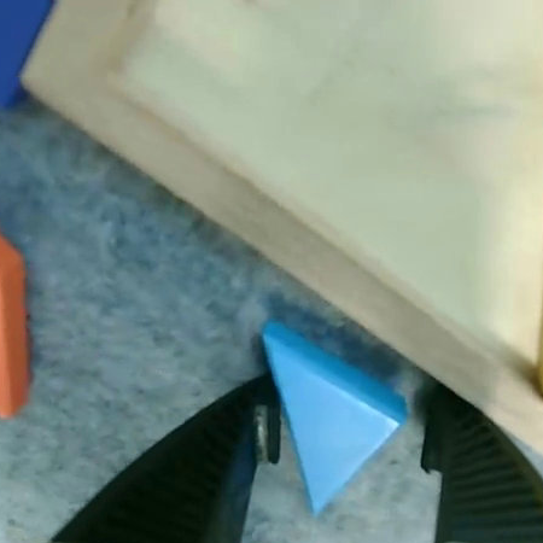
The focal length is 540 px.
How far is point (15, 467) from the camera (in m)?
0.13
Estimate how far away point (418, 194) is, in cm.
9.2
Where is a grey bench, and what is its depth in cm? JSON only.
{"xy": [132, 315], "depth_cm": 10.8}
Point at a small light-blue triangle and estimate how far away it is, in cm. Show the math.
Location: (330, 422)
Edge pixels: (287, 419), (390, 387)
Size in the image = √((390 − 287)² + (419 − 387)²) = 108 px
Physical size ≈ 2.2 cm
Distance = focal length × physical size / size in the image = 540 × 2.2 / 108 = 11.0 cm
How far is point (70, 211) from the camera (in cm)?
9.8
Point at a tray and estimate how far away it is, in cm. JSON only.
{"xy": [275, 229], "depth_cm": 9.1}
